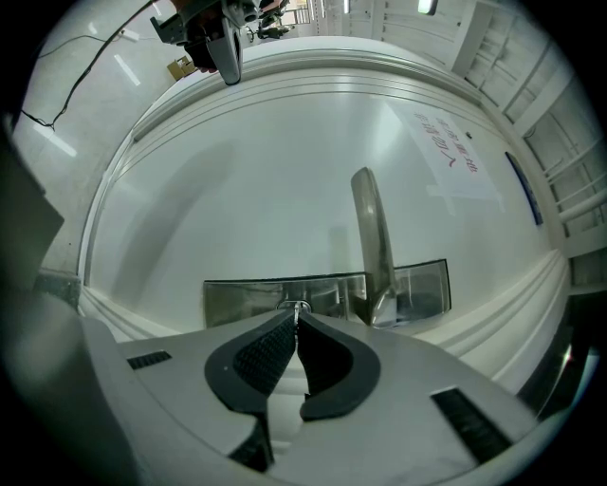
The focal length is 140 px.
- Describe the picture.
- A fisheye view shows a gripper with black fingers in front of a white door with a metal lever handle and a shiny lock plate, with a paper sign on the door and another robotic arm or tool at the top left.
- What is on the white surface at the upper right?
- It is a white sheet of paper with red characters on it.
- How much further from the lens than the lever handle at (x=373, y=237) is the spot at pixel (x=191, y=240)? A rough figure will do. Reply in plain English.
- Something like 0.09 m.
- What's the depth to the spot at pixel (x=295, y=285)? A rough figure will do. Reply in plain English.
- The spot at pixel (x=295, y=285) sits about 0.16 m away.
- The steel lock plate at (x=237, y=300) and the lever handle at (x=373, y=237): distance? A rough figure will do. Reply in plain English.
- Just about 0.16 m.
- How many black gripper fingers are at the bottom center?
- Two fingers
